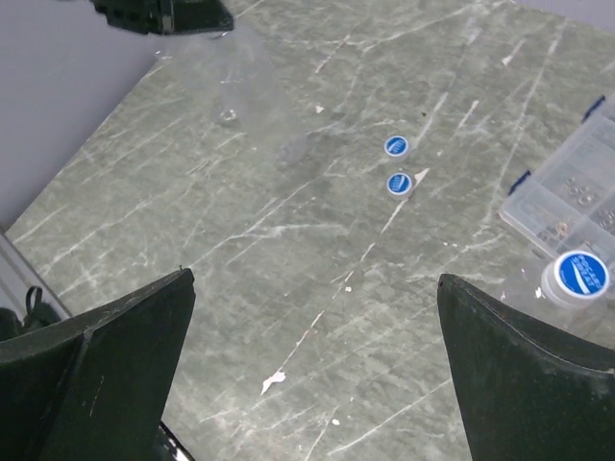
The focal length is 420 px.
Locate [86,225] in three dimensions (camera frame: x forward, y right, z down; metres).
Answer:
(0.642, -0.331, -0.008)

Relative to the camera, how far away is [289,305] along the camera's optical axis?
19.65 inches

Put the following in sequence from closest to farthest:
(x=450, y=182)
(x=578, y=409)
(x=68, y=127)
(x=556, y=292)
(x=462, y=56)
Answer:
(x=578, y=409), (x=556, y=292), (x=450, y=182), (x=462, y=56), (x=68, y=127)

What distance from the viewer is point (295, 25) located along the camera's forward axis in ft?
2.147

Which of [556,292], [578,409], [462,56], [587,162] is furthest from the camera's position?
[462,56]

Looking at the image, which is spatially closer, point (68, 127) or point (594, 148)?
point (594, 148)

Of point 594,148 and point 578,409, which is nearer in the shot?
point 578,409

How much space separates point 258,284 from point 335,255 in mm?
103

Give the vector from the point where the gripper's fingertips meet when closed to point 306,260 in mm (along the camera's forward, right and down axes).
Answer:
(363, -4, 19)

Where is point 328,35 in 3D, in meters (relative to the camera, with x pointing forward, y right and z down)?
(0.627, 0.031, -0.296)

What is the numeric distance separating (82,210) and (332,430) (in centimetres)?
49.2

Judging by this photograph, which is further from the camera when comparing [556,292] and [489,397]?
[556,292]

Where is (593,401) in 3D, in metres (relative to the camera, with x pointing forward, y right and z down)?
(0.059, 0.042, 0.025)

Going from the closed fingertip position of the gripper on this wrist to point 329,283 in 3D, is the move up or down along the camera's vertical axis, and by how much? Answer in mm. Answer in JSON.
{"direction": "down", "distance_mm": 45}

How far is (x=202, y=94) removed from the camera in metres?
0.659

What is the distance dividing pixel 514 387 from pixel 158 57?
80.1cm

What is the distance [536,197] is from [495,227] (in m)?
0.057

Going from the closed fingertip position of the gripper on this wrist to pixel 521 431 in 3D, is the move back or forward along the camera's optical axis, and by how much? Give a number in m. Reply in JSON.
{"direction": "back", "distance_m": 0.067}

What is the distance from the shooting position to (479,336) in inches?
4.13

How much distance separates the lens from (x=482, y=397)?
10.2 centimetres

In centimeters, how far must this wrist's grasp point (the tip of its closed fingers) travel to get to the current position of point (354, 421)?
34.1

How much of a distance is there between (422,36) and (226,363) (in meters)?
0.508

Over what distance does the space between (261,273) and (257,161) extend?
16.1 centimetres

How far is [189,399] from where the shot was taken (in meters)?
0.498

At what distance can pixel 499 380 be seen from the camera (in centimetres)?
9.2

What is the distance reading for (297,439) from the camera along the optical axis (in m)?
0.445

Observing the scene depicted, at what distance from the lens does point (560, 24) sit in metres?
0.516
